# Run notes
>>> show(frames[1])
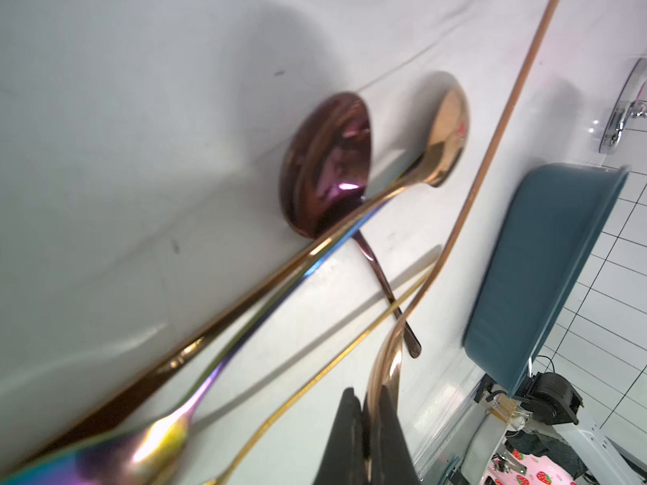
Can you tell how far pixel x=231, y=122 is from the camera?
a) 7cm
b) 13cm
a
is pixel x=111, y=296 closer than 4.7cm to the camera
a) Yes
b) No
b
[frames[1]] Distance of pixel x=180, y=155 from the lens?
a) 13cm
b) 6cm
b
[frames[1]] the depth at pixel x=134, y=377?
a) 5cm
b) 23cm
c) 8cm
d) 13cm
c
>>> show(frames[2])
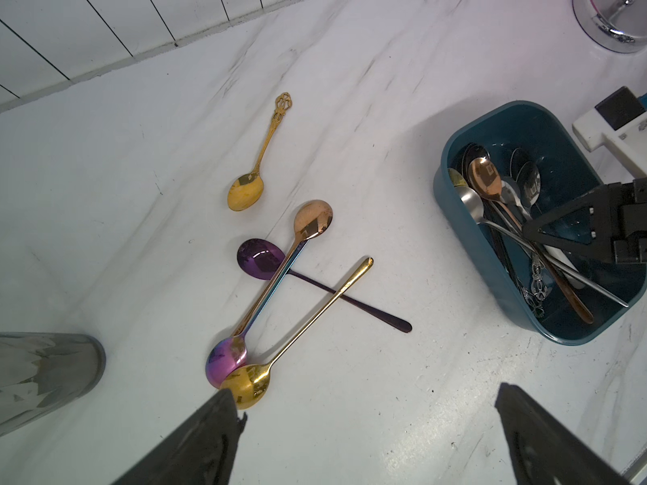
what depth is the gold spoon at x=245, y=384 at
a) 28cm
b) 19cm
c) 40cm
a
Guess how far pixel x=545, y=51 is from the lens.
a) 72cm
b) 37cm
b
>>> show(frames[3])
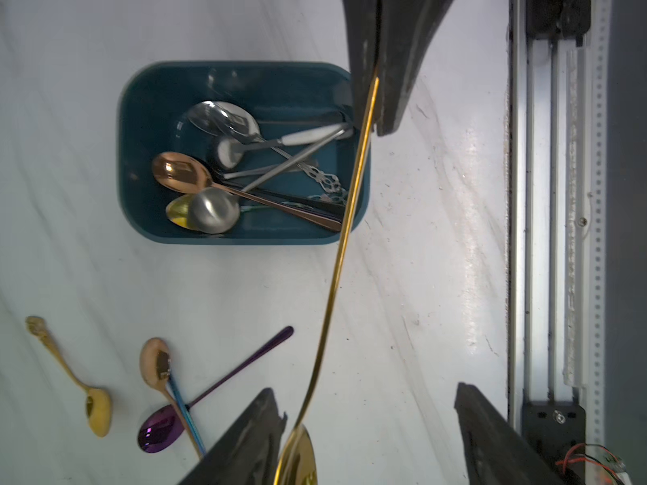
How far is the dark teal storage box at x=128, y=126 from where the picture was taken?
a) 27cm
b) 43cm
a
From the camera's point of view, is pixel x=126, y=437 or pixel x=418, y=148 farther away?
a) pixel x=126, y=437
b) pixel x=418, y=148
a
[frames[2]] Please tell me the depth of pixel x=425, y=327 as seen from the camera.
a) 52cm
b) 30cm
b
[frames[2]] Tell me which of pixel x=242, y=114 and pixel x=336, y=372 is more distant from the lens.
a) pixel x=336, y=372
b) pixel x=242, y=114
b
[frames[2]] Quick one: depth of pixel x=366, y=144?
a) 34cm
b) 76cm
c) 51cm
a
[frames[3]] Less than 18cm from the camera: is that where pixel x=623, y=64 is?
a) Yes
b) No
b
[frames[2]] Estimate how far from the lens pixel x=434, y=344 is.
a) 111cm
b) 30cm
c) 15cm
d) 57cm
b
